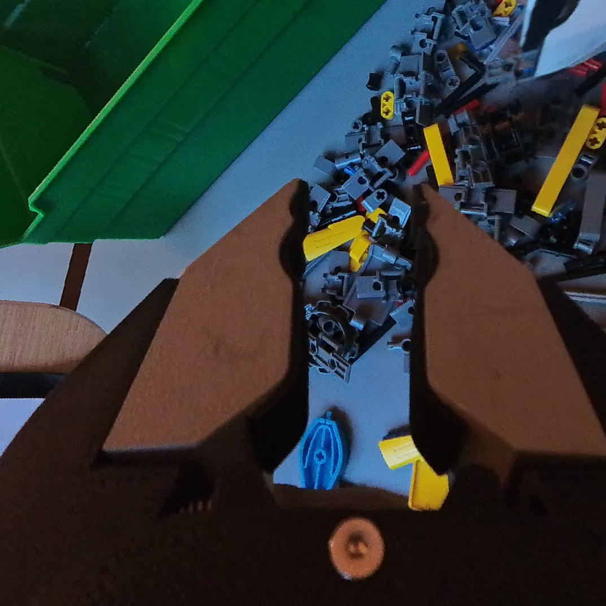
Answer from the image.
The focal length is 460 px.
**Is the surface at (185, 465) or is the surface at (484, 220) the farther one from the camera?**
The surface at (484, 220)

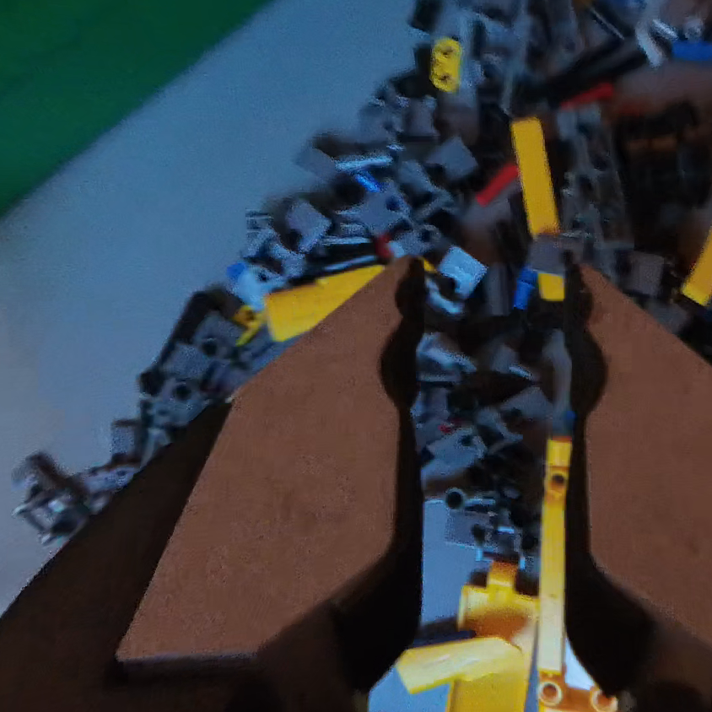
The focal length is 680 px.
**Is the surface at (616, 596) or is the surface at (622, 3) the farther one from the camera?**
The surface at (622, 3)

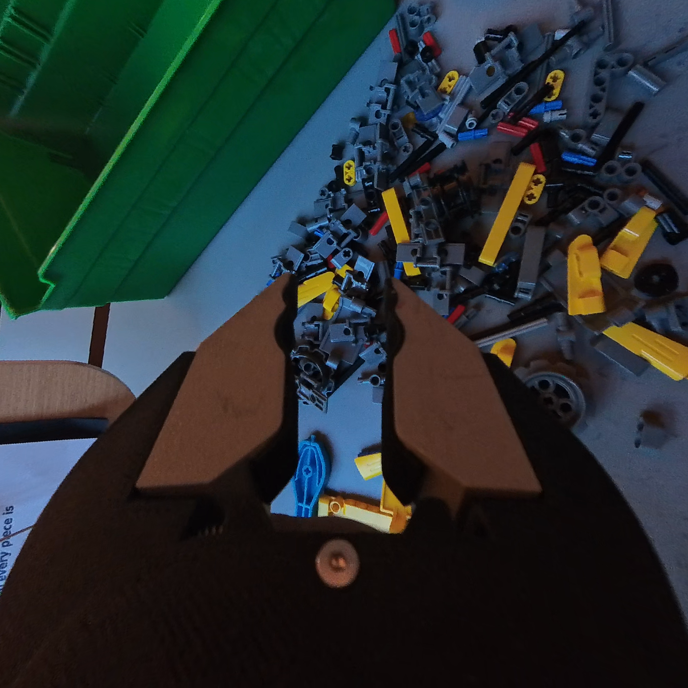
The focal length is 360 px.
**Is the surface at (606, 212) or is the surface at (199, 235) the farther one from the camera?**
The surface at (199, 235)

